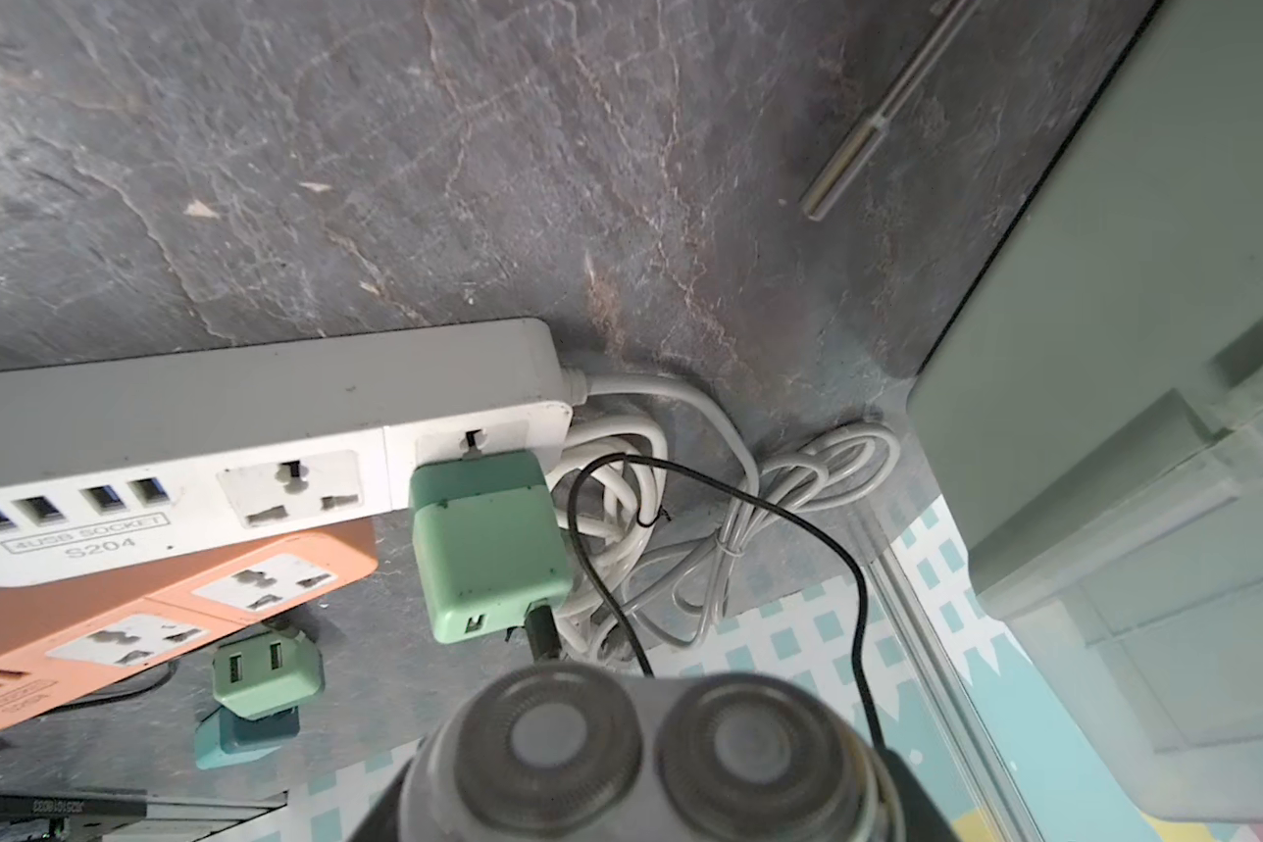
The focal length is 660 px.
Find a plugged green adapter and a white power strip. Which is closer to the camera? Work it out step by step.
Plugged green adapter: at (489, 542), depth: about 19.4 cm
White power strip: at (71, 469), depth: about 15.3 cm
Comparison: 15.3 < 19.4
Answer: white power strip
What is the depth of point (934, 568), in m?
0.769
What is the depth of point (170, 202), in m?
0.140
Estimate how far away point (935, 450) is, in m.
0.346
